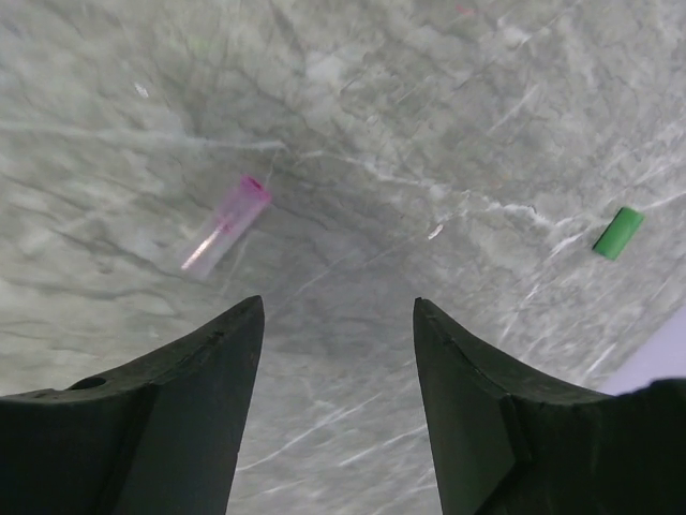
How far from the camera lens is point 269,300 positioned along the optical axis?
176mm

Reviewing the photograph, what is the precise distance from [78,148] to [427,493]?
0.319 metres

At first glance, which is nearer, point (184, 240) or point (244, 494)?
point (184, 240)

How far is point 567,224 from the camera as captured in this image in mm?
229

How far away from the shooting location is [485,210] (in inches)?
7.86

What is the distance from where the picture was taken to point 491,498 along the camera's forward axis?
72mm

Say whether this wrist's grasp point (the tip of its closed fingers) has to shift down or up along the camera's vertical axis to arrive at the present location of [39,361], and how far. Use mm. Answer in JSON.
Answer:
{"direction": "down", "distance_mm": 19}

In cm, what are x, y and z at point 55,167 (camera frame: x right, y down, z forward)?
(-8.7, -2.6, 12.3)

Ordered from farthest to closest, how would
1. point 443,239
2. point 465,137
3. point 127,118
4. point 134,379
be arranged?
point 443,239 → point 465,137 → point 127,118 → point 134,379

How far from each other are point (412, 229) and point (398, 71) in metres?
0.067

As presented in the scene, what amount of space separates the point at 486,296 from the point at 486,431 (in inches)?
6.76

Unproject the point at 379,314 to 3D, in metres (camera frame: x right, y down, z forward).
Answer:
(0.014, 0.029, 0.205)

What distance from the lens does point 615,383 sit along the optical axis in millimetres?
360

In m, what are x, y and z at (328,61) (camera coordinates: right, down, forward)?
(-0.007, -0.064, 0.139)

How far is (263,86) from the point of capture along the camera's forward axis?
0.443 ft

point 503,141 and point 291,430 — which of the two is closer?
point 503,141

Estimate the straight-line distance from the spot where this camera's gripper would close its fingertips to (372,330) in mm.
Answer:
64

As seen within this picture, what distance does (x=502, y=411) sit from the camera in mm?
60

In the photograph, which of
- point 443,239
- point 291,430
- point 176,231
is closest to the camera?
point 176,231

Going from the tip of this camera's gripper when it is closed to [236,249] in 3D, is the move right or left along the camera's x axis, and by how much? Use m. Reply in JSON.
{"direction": "left", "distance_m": 0.038}

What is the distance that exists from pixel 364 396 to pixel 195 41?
18.5 centimetres

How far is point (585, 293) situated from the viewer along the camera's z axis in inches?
10.64

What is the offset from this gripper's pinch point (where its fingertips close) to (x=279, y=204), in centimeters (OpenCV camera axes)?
(-2.1, -3.7, 0.8)

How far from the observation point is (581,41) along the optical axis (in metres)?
0.175

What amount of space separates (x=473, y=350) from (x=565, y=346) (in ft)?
0.778

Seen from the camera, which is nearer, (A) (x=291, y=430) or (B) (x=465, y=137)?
(B) (x=465, y=137)

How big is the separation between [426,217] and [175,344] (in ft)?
0.401
